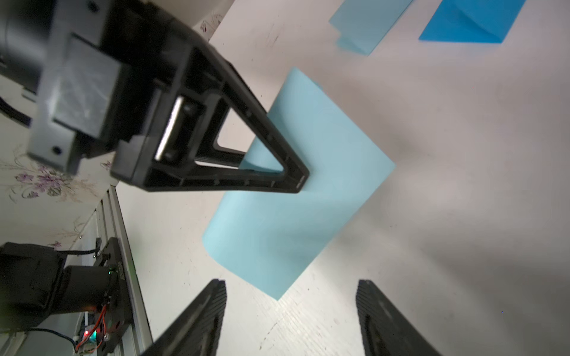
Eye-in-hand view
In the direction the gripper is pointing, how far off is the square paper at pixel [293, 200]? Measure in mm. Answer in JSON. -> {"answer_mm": 43}
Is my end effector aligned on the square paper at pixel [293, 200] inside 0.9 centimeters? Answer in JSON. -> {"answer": false}
